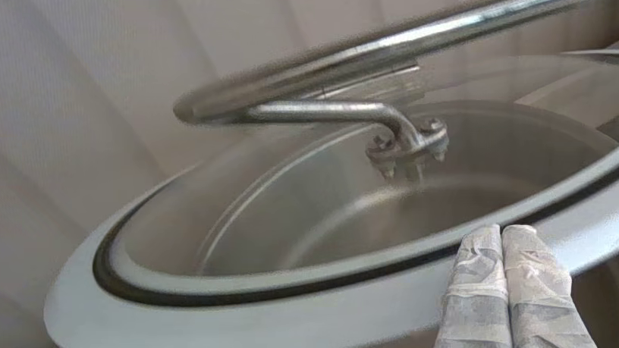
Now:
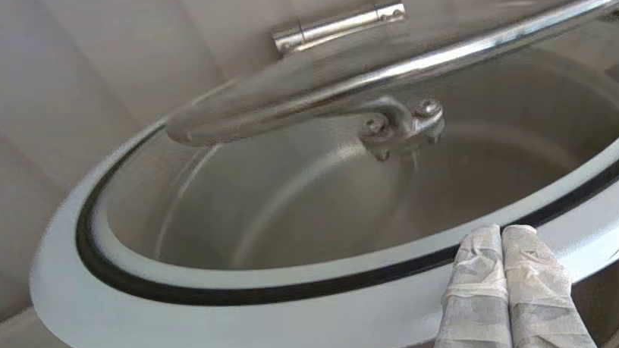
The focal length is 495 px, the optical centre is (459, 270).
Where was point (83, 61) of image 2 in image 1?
[122, 124]
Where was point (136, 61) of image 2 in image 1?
[170, 122]
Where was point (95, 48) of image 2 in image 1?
[134, 112]
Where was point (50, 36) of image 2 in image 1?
[95, 104]
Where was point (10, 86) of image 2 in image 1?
[57, 149]
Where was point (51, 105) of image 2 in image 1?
[91, 164]
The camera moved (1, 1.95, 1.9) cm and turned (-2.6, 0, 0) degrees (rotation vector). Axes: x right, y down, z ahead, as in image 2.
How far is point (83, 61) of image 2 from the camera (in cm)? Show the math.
In image 1: (122, 124)
Lens distortion: small
With the camera's turn undone = (122, 124) rotated by (2.6, 0, 0) degrees = (117, 99)
Parallax in y = 99 − 61 = 38 px
Pixels from centre = 99 − 270 = -171 px
Depth = (focal length × move down − pixels from centre × move ahead) ÷ parallax = (495 × 1.95 − (-171) × 1.9) ÷ 38 = (965.25 − (-324.9)) ÷ 38 = 1290.15 ÷ 38 = 34.0 cm
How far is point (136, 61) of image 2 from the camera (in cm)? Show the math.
In image 1: (170, 122)
Lens distortion: small
With the camera's turn undone = (170, 122) rotated by (2.6, 0, 0) degrees = (166, 97)
Parallax in y = 97 − 61 = 36 px
Pixels from centre = 97 − 270 = -173 px
Depth = (focal length × move down − pixels from centre × move ahead) ÷ parallax = (495 × 1.95 − (-173) × 1.9) ÷ 36 = (965.25 − (-328.7)) ÷ 36 = 1293.95 ÷ 36 = 35.9 cm
